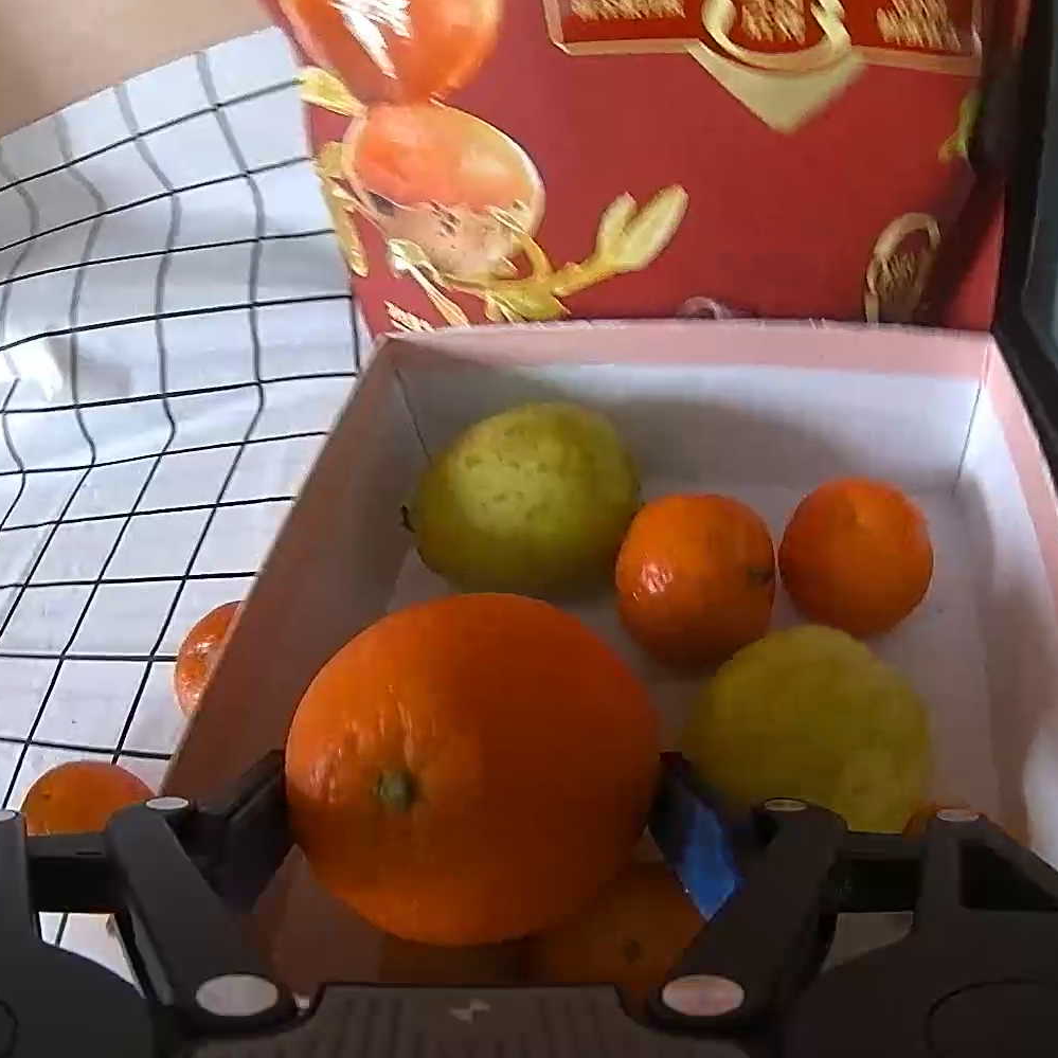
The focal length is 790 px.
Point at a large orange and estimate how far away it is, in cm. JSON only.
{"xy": [470, 754], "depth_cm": 10.7}
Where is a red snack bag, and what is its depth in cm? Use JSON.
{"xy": [588, 90], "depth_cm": 18.9}
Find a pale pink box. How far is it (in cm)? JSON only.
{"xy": [753, 410], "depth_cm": 23.1}
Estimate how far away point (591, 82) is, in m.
0.187
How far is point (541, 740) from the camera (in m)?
0.110
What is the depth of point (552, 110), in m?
0.198
